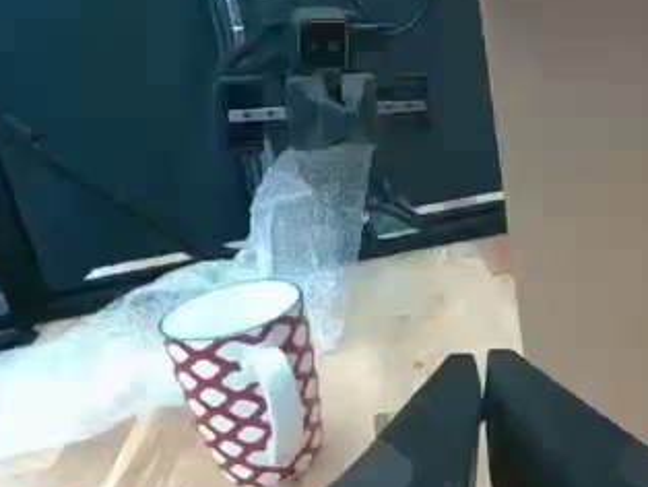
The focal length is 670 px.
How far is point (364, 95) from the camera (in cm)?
57.2
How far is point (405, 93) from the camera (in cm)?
60.6
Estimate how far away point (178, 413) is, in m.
0.505
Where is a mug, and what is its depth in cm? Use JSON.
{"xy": [238, 343], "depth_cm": 36.4}
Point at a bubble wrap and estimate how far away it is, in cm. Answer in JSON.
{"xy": [19, 403], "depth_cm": 56.8}
